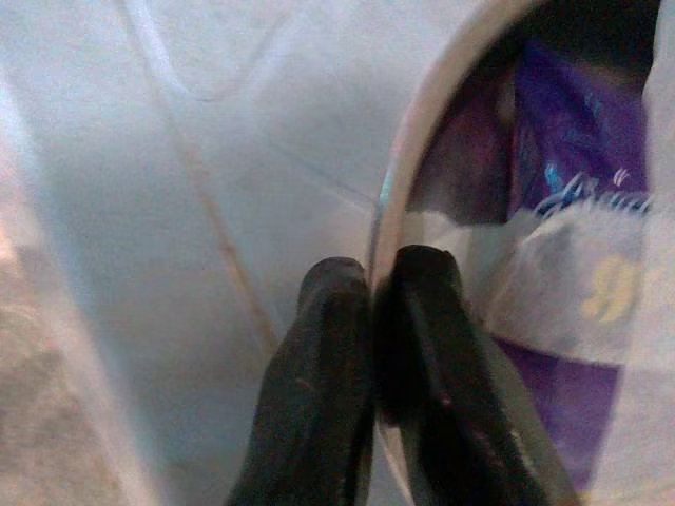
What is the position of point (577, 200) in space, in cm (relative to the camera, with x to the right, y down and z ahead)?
(5.8, -1.1, 10.2)

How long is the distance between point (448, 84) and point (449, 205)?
1.42 inches

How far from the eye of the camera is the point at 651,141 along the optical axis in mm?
102

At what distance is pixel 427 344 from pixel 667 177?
8.0cm

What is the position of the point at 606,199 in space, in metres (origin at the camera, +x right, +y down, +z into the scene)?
(0.065, -0.011, 0.101)

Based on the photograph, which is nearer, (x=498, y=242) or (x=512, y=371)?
(x=512, y=371)

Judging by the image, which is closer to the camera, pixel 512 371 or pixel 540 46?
pixel 512 371

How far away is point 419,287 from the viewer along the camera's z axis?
0.076 metres

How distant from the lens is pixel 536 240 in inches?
4.11

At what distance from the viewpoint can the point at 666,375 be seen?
0.333 feet

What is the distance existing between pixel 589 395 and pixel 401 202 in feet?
0.228

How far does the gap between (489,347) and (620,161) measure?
0.215 ft

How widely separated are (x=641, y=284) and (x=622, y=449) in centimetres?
4.3

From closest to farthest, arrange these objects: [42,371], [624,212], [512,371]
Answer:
[512,371]
[624,212]
[42,371]

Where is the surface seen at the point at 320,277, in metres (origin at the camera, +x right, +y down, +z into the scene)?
(-0.003, 0.006, 0.081)

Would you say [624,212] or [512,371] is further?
[624,212]

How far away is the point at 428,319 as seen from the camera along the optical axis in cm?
6.9

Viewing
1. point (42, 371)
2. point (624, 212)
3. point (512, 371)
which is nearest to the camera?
point (512, 371)

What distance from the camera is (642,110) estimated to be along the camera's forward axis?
0.103 meters

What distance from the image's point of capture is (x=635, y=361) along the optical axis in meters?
0.102

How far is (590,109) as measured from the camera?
0.337 ft

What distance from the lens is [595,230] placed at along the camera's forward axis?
10.1cm

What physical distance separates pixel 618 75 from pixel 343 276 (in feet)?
0.289
